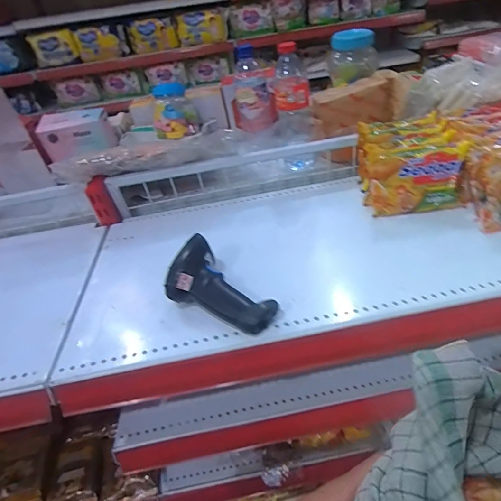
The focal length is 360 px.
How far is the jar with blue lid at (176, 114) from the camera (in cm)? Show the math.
Endpoints: (176, 82), (176, 139)
Physical size: about 12.8 cm
Size in the image = 139 - 82 = 57 px
Distance = focal length * physical size / size in the image = 360 * 12.8 / 57 = 80.8 cm
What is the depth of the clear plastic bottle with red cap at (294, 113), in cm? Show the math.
Endpoints: (286, 41), (301, 169)
Physical size: about 23.8 cm
Size in the image = sqrt((301 - 286)^2 + (169 - 41)^2) = 129 px
Distance = focal length * physical size / size in the image = 360 * 23.8 / 129 = 66.4 cm
